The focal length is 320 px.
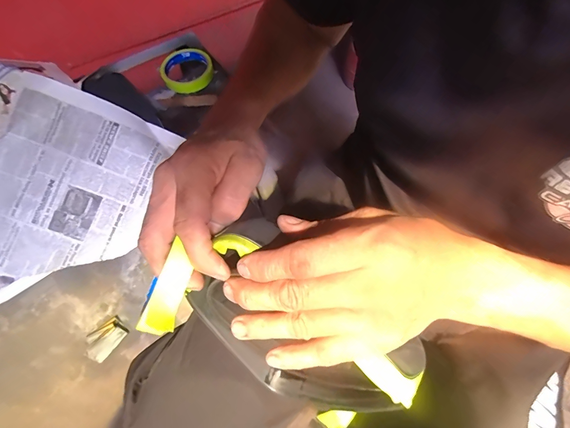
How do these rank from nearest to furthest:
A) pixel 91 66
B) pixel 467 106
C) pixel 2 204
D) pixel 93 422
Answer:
pixel 467 106, pixel 2 204, pixel 93 422, pixel 91 66

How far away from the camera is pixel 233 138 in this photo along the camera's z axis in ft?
0.782

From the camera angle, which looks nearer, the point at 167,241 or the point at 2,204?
the point at 167,241

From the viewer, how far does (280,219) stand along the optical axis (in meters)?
0.229

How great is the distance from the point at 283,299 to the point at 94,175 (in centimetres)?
40.7

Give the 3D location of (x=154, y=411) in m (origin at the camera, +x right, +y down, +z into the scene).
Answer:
(-0.122, 0.185, 0.303)

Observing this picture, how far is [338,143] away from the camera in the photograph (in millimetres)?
937

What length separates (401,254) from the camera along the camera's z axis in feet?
0.587

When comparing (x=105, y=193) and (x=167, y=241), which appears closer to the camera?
(x=167, y=241)

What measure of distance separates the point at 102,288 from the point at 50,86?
480mm

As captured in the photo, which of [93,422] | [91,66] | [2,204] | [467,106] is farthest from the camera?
[91,66]

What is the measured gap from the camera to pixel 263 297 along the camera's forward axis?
19.5 cm

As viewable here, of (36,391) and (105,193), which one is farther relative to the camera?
(36,391)

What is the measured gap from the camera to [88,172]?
469 millimetres

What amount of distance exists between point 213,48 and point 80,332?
2.555 ft

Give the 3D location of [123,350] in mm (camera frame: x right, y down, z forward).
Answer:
(-351, 296, 705)

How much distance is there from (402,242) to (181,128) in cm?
63.8

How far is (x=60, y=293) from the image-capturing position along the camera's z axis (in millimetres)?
768

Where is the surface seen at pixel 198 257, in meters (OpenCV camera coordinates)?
(-0.056, 0.028, 0.210)

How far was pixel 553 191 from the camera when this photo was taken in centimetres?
20.4

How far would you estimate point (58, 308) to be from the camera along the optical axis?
757 mm

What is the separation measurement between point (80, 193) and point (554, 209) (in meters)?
0.537

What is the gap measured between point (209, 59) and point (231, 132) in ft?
1.364
